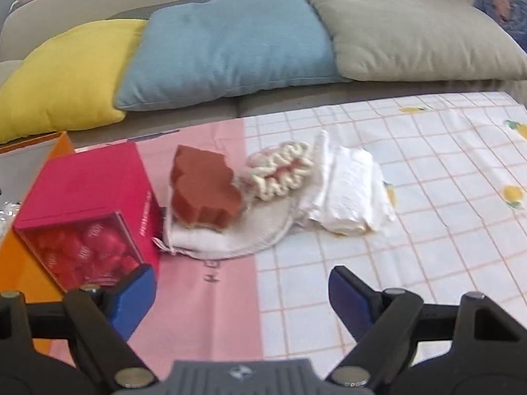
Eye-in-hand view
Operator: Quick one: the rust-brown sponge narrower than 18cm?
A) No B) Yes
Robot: B) Yes
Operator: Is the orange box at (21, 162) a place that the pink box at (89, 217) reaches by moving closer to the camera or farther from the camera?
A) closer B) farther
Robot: B) farther
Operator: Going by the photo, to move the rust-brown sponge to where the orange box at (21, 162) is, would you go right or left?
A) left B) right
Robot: A) left
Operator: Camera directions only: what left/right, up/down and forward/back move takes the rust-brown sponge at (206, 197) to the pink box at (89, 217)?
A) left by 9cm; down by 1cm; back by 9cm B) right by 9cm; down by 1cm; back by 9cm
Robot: A) left by 9cm; down by 1cm; back by 9cm
